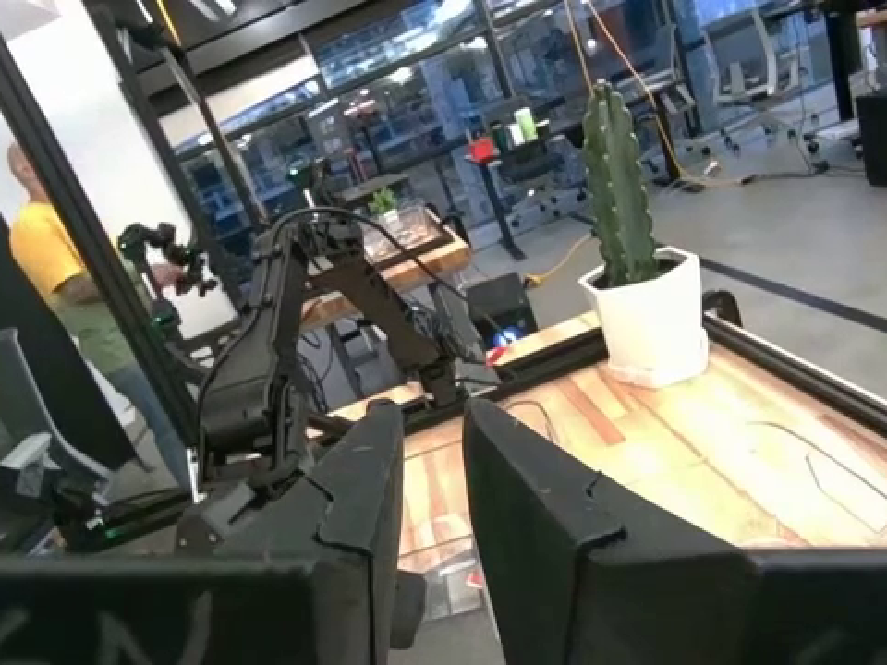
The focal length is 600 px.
The longest measurement of the cactus at pixel 608,139 is around 23.9 cm.
The cactus at pixel 608,139 appears at a camera distance of 67.7 cm.
The real-world width of the cactus at pixel 608,139 is close to 5.9 cm.
